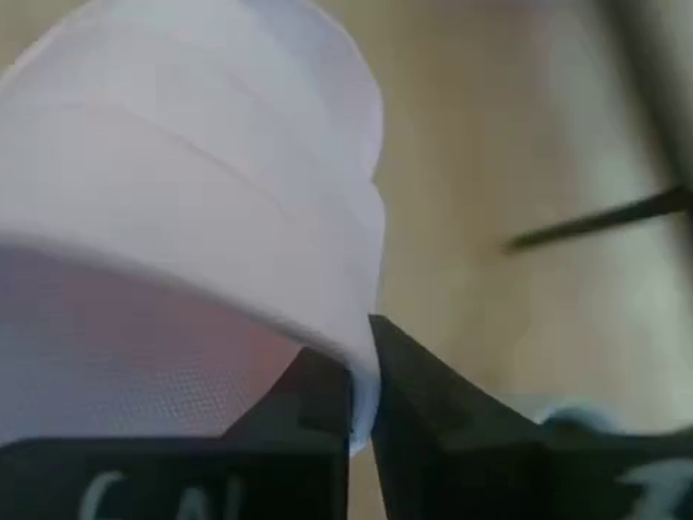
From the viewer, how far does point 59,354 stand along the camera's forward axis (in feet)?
0.397

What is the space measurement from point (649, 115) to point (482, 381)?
303 millimetres

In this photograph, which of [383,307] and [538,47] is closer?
[383,307]

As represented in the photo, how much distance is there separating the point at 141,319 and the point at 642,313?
399 millimetres

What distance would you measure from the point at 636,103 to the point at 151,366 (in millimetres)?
470

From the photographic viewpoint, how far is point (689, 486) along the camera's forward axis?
37 mm

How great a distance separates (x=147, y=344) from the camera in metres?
0.129

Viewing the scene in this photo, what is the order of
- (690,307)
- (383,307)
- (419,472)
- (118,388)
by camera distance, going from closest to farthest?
(419,472)
(118,388)
(383,307)
(690,307)

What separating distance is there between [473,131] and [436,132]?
0.108 ft

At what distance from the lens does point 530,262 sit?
0.358 meters

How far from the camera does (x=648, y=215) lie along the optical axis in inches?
16.46

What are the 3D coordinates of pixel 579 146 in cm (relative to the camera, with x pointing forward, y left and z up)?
(40.1, -19.0, 9.3)

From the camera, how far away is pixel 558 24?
0.416 meters

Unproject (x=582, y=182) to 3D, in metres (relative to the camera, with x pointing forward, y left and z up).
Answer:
(0.396, -0.190, 0.062)

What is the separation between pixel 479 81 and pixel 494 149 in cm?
5.4

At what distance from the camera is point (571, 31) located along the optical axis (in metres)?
0.420

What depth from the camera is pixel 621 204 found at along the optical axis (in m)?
0.410

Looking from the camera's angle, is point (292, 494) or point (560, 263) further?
point (560, 263)

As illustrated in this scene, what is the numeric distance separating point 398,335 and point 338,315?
0.012 meters

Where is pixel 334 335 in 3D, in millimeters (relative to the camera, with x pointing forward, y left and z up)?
(89, 2, -14)

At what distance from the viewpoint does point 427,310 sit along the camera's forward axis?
31.5 centimetres

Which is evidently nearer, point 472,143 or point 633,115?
point 472,143

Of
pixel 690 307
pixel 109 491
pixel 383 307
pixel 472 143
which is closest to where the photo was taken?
pixel 109 491
